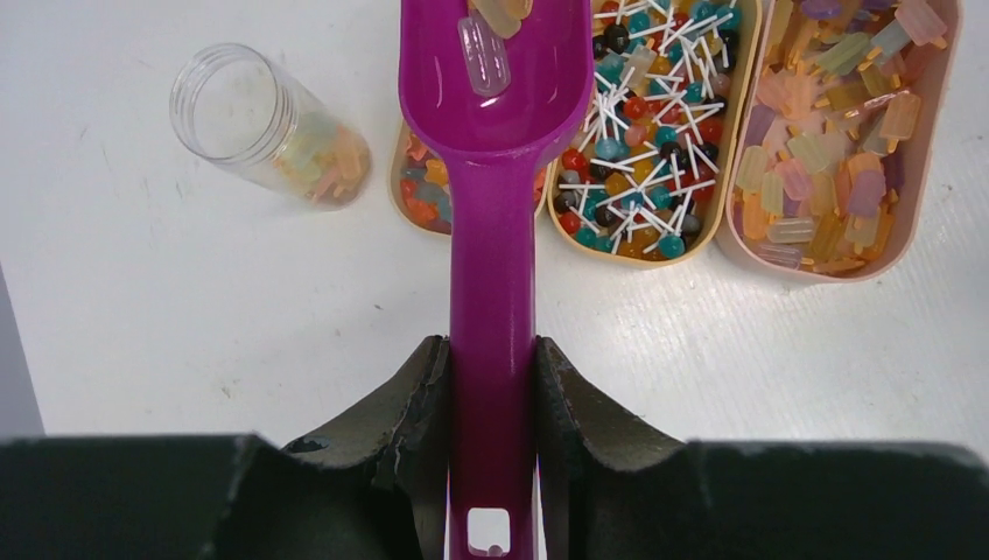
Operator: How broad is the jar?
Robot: About 6.0 cm.
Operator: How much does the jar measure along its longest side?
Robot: 12.3 cm end to end.
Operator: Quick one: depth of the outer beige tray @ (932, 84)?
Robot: Depth: 28.1 cm.
